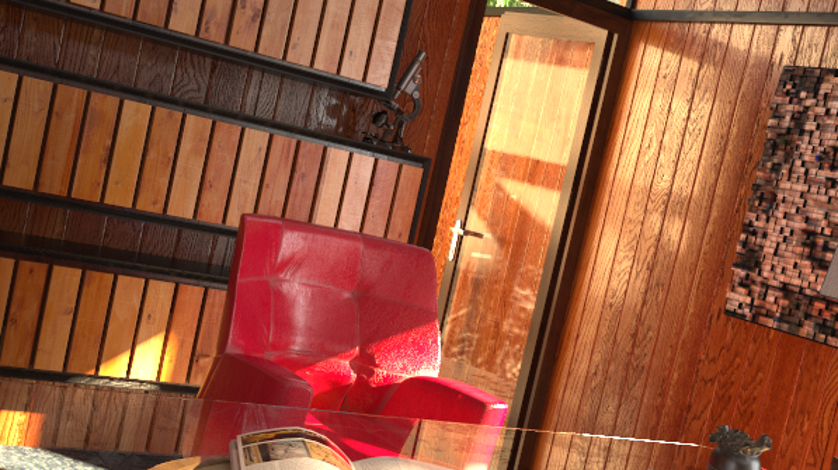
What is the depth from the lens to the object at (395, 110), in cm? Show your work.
Edges: (423, 50), (395, 148)
Physical span across the line of sight ≈ 35.0 cm
Span in pixels = sqrt((423 - 395)^2 + (148 - 50)^2) = 102 px
Focal length ≈ 1240 px
Depth = focal length * physical span / span in pixels = 1240 * 35.0 / 102 = 425.5 cm
